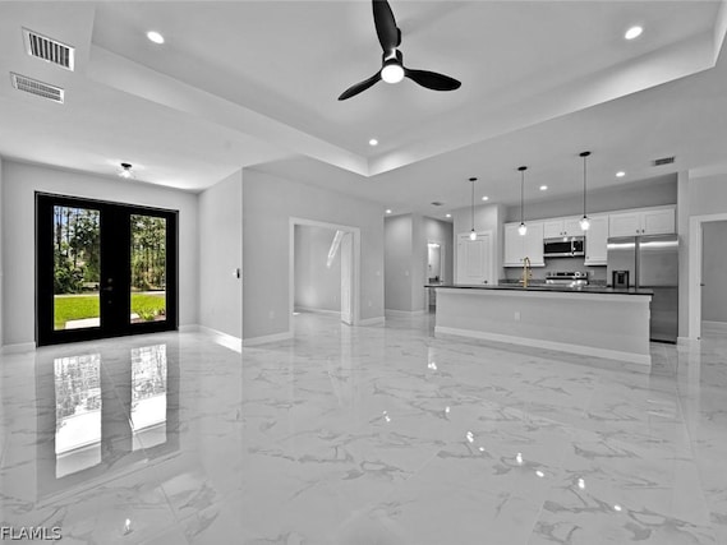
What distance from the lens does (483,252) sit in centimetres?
786

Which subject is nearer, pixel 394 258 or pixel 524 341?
pixel 524 341

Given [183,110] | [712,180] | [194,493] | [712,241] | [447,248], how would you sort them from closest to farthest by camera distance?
1. [194,493]
2. [183,110]
3. [712,180]
4. [712,241]
5. [447,248]

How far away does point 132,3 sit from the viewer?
95.4 inches

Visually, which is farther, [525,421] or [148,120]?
[148,120]

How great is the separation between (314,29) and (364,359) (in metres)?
3.57

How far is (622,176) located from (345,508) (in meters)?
6.54

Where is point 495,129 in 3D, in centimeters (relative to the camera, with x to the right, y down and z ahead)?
(154, -166, 380)

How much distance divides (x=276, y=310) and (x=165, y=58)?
378 centimetres

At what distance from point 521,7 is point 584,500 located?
316 centimetres

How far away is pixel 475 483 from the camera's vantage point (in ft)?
5.90

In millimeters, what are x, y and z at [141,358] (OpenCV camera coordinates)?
(-3022, 1168, 4737)

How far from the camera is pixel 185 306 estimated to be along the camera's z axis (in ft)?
22.6

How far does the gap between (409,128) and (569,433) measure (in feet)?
12.3

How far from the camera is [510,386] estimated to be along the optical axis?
3.30 meters

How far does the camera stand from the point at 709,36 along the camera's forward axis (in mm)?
2465

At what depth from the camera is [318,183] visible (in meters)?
6.04

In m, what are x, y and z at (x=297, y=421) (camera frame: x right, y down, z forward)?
(-0.50, 1.15, 2.61)

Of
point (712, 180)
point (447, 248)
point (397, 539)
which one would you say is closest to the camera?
point (397, 539)

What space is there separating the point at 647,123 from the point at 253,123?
4.40 metres

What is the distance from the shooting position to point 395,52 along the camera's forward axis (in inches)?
94.2

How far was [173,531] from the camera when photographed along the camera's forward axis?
1525mm

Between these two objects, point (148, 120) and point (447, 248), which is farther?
point (447, 248)
